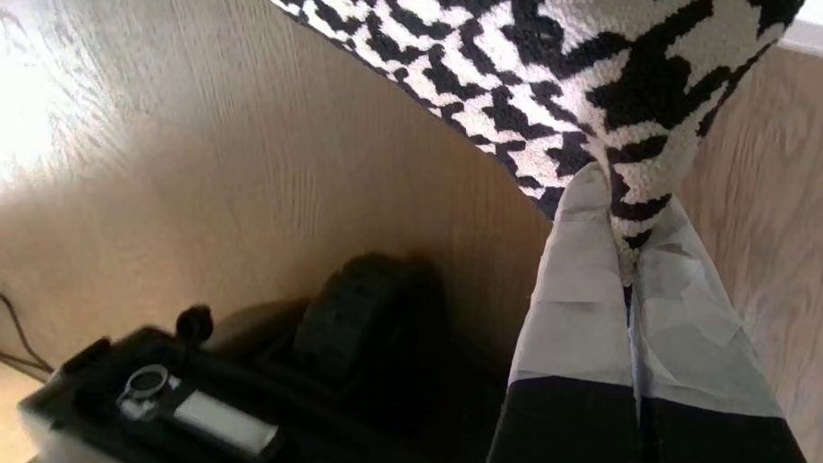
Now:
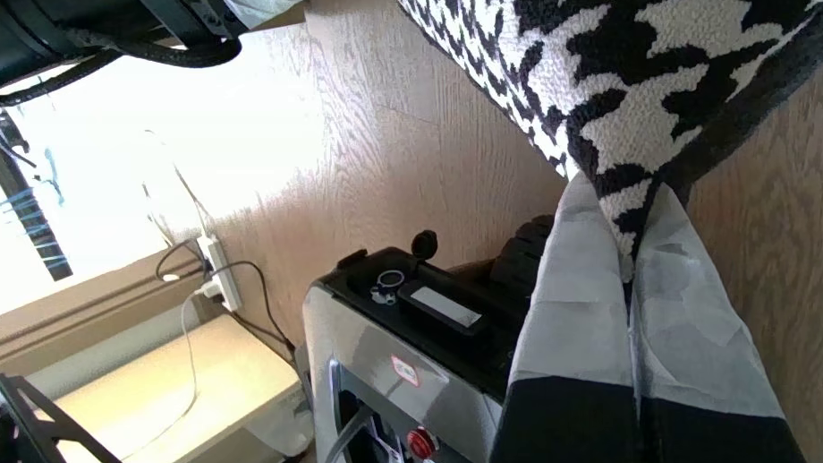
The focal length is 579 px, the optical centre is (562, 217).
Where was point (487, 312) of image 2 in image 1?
[287, 419]
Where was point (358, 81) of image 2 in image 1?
[87, 73]
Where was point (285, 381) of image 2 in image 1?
hidden
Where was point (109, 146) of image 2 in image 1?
out of view
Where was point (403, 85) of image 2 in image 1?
[153, 83]
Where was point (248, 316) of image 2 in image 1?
[1, 344]
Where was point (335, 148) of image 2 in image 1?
[74, 155]
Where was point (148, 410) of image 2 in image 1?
out of view
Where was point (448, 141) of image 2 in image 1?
[227, 155]
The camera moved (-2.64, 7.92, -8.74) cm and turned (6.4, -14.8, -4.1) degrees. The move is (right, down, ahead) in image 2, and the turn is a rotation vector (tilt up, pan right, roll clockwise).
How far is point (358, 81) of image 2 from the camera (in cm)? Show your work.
In image 1: (87, 73)
Lens distortion: small
Without the rotation = (87, 73) rotated by (-6.4, 14.8, 4.1) degrees = (311, 133)
Disparity in y = 133 − 81 = 52 px
Pixels from centre = 133 − 217 = -84 px
Depth = (focal length × move down − pixels from centre × move ahead) / disparity = (579 × 7.92 − (-84) × (-8.74)) / 52 = (4585.68 − 734.16) / 52 = 3851.52 / 52 = 74.1 cm
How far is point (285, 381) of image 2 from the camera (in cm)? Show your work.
In image 1: hidden, so can't triangulate
Depth by eye ≈ 152.2 cm
